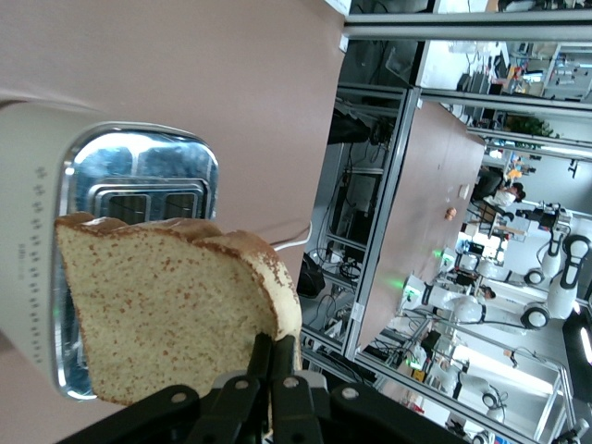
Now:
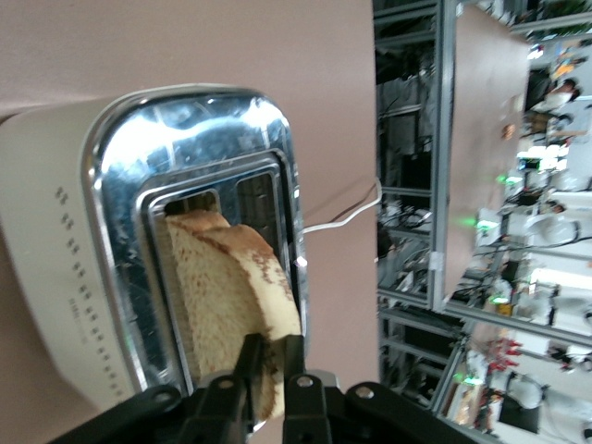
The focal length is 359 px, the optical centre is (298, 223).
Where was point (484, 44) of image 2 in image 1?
[439, 135]
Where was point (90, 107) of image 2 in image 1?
[78, 119]
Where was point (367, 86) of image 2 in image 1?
[319, 145]
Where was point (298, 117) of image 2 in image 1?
[250, 156]
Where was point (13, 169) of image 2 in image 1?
[7, 143]
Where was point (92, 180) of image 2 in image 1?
[64, 168]
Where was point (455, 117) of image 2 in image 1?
[400, 189]
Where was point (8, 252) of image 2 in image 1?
out of view
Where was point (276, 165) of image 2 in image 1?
[200, 190]
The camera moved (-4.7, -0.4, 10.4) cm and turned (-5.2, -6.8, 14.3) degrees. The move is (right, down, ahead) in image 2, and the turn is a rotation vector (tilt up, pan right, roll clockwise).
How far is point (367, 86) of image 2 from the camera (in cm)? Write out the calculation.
In image 1: (319, 145)
Lens distortion: small
Without the rotation = (319, 145) rotated by (5.2, 6.8, -14.3) degrees = (338, 101)
Disparity in x = 338 − 367 = -29 px
Pixels from centre = 338 − 298 = 40 px
Depth = (focal length × move right − pixels from centre × move ahead) ÷ disparity = (359 × (-4.7) − 40 × 10.4) ÷ (-29) = (-1687.3 − 416) ÷ (-29) = -2103.3 ÷ (-29) = 72.5 cm
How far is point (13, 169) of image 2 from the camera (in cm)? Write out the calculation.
In image 1: (7, 143)
Lens distortion: small
Without the rotation = (7, 143) rotated by (5.2, 6.8, -14.3) degrees = (54, 182)
Disparity in x = 54 − 13 = 41 px
Pixels from centre = 54 − 298 = -244 px
Depth = (focal length × move right − pixels from centre × move ahead) ÷ disparity = (359 × (-4.7) − (-244) × 10.4) ÷ 41 = (-1687.3 − (-2537.6)) ÷ 41 = 850.3 ÷ 41 = 20.7 cm
